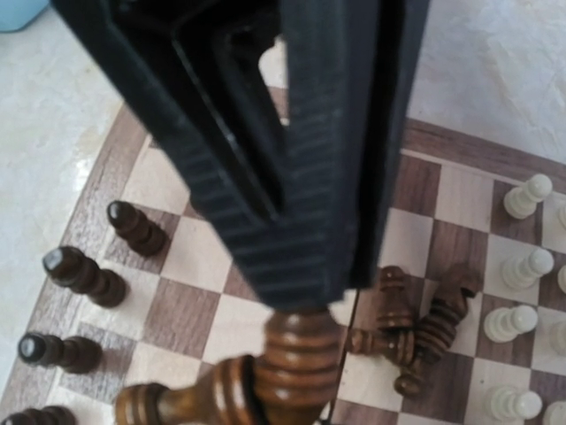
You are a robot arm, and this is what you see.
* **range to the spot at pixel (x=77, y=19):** 0.075 m
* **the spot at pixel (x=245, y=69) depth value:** 0.103 m
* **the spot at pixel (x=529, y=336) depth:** 0.192 m
